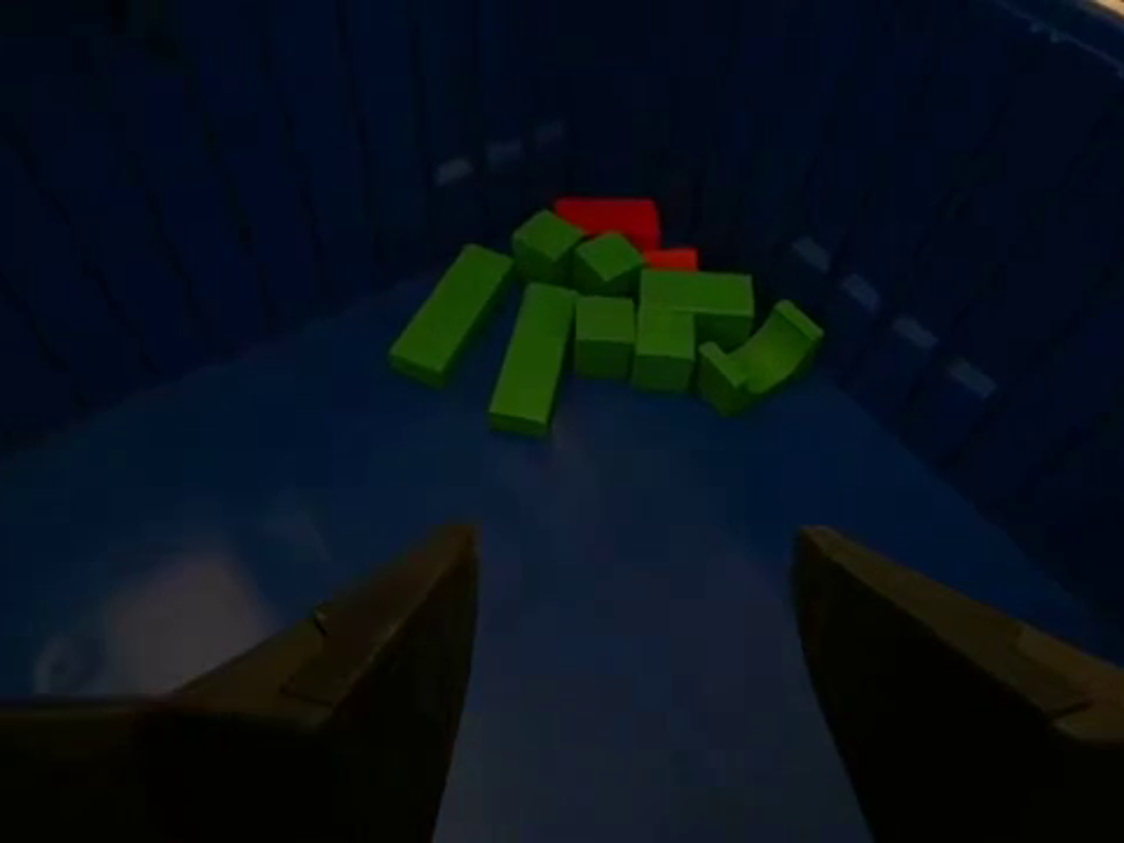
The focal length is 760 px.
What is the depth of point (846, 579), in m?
0.087
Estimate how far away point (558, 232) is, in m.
0.420
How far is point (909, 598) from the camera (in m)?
0.079
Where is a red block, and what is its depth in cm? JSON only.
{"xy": [600, 214], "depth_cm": 44.6}
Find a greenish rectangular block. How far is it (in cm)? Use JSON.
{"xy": [607, 314], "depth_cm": 39.2}
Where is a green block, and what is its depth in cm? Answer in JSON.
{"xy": [450, 317], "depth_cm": 39.8}
